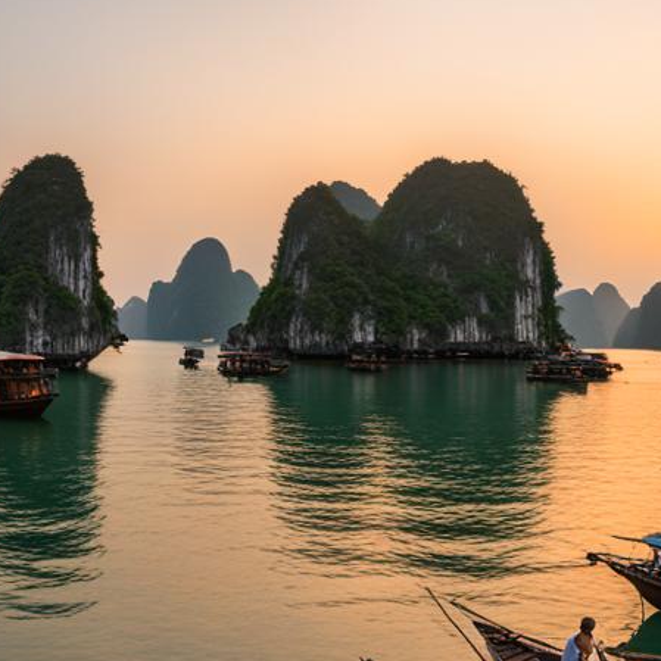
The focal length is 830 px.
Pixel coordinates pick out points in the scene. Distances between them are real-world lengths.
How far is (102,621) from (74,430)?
32.4 m

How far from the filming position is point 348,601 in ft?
62.1

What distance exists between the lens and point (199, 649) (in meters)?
16.0

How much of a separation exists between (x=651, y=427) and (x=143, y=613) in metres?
43.0

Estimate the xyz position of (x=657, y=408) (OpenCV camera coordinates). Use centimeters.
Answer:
(2573, 639, 6588)

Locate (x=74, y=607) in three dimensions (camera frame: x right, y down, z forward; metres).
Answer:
(-5.75, 6.26, 18.29)

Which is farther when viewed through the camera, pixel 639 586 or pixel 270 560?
pixel 270 560

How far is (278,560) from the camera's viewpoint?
22.3 meters

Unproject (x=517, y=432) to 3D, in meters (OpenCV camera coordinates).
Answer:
(11.01, 6.18, 49.13)

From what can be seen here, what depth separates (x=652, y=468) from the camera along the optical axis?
124 feet

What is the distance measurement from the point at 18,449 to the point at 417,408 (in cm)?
2913

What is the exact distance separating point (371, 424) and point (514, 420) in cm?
1024

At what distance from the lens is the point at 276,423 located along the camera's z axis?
52.0 m

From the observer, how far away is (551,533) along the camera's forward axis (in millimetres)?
25520

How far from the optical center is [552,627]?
17.6 metres

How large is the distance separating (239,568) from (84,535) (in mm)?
6002

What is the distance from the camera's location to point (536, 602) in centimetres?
1906

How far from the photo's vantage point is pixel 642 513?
28.8 metres

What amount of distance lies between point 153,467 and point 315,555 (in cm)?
1555
